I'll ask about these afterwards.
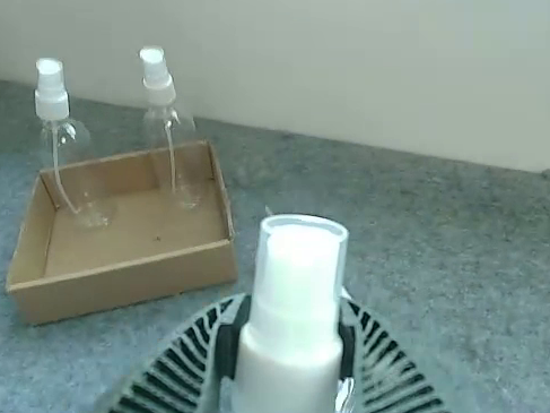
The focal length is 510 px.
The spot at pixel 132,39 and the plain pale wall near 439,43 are 33.4 cm apart.
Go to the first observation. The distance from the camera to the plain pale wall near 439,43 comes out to 42.8 cm.
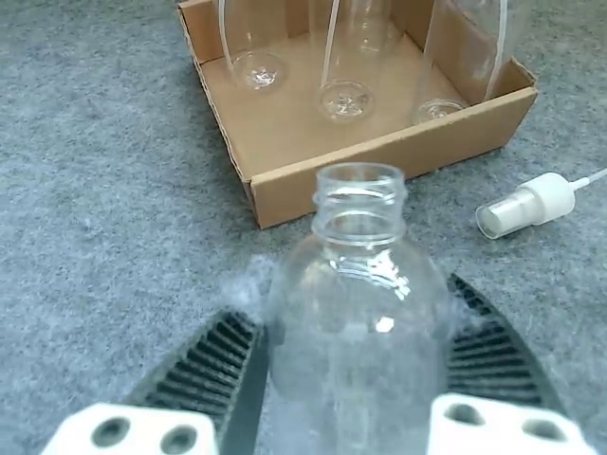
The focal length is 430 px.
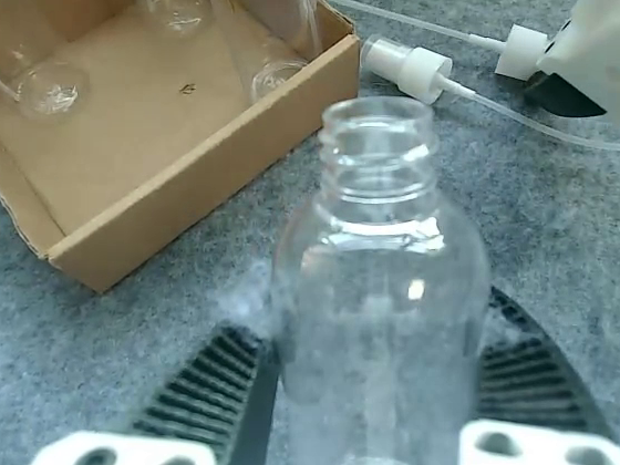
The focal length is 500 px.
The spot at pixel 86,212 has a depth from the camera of 23.4 cm.
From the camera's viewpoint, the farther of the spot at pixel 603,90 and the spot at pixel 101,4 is the spot at pixel 101,4.
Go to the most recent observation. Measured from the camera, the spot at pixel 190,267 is 21.8 cm away.
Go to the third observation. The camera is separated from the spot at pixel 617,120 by 19.5 cm.
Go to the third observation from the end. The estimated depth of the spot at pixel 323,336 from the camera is 11.1 cm.
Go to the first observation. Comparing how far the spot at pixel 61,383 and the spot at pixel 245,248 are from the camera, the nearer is the spot at pixel 61,383.
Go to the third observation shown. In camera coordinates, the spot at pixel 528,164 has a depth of 22.1 cm.
